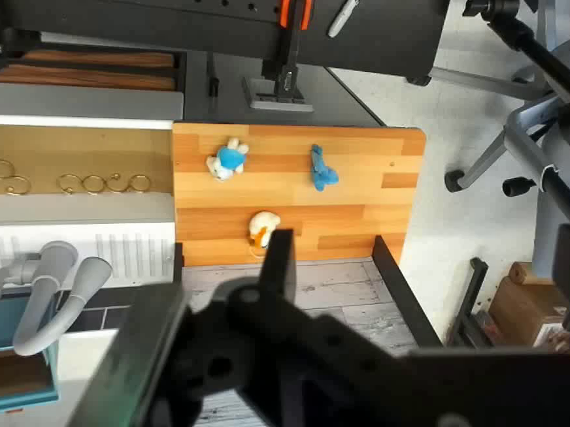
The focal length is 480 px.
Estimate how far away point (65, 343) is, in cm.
69.7
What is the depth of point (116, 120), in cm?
67.3
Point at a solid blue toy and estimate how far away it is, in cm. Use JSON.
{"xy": [324, 174], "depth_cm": 73.8}
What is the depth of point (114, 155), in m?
0.773
